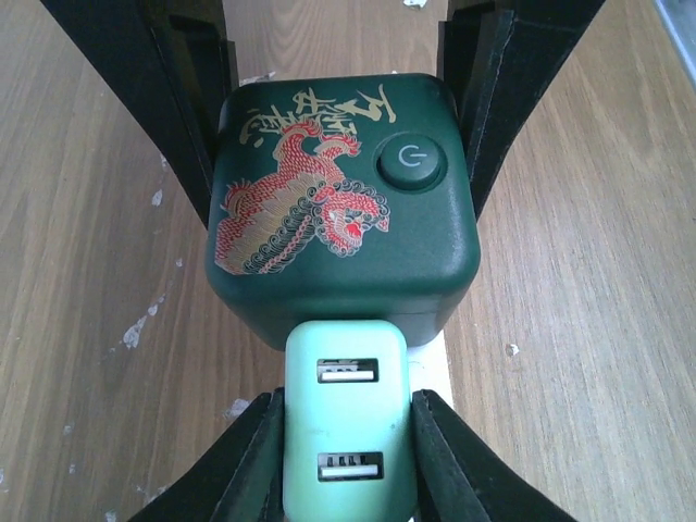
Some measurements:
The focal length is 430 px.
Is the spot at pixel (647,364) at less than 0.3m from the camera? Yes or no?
yes

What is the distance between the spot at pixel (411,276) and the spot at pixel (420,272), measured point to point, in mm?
2mm

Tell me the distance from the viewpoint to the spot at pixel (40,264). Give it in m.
0.198m

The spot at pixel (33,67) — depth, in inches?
10.0in

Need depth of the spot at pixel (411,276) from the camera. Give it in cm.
8.2cm

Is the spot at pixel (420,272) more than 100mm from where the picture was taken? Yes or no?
no

